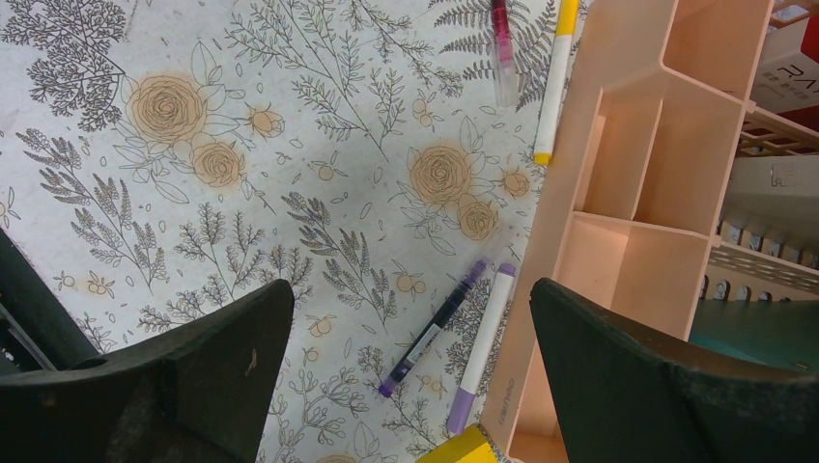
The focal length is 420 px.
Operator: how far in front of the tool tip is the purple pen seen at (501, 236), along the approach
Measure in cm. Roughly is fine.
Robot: approximately 11 centimetres
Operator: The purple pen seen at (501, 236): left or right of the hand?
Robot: right
